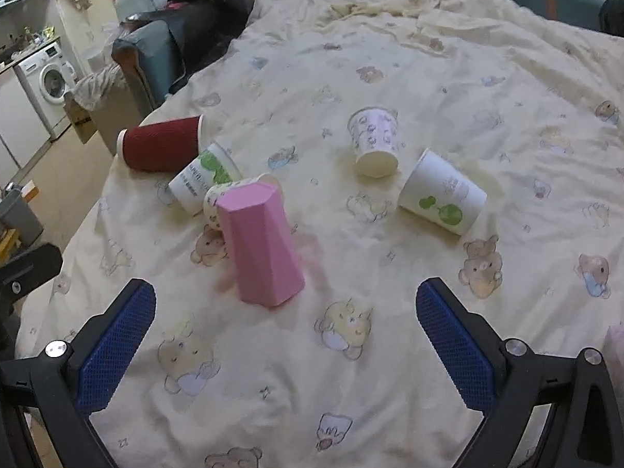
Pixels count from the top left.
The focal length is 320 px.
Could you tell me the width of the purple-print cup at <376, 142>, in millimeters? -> Approximately 57mm.
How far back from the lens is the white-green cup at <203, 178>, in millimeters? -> Approximately 371mm.
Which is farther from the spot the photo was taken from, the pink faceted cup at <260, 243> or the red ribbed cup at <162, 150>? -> The red ribbed cup.
